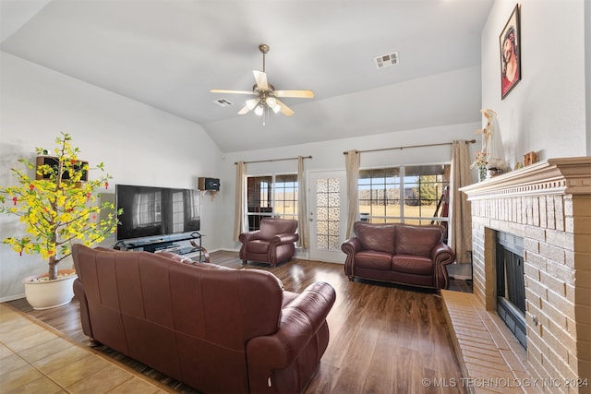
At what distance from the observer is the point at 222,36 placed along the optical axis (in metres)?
2.76

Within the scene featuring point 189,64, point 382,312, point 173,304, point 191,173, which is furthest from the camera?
point 191,173

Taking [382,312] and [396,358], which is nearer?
[396,358]

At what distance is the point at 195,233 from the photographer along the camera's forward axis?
525 centimetres

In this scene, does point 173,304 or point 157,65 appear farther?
point 157,65

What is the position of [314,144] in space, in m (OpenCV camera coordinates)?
(0.44, -1.23, 5.37)

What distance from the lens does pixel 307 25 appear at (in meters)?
2.57

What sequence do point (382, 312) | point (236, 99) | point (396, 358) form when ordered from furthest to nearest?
point (236, 99)
point (382, 312)
point (396, 358)

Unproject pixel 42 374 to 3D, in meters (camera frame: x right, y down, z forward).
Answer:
(-1.83, 1.29, 1.67)

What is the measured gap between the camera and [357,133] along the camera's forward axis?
190 inches

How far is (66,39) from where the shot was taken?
2.87m

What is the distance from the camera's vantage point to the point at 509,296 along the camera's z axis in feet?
7.04

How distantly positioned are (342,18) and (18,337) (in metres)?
4.50

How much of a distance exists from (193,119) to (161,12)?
10.6 ft

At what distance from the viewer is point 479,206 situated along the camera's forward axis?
2650mm

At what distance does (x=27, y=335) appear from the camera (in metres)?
2.19

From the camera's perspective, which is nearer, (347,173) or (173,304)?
(173,304)

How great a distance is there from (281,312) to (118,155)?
458 cm

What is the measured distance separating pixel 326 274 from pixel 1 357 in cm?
380

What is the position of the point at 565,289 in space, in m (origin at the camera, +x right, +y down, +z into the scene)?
(1.41, 0.48, 1.20)

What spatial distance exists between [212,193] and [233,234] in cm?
126

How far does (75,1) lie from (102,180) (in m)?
2.28

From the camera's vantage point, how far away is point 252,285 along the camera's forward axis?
123 cm
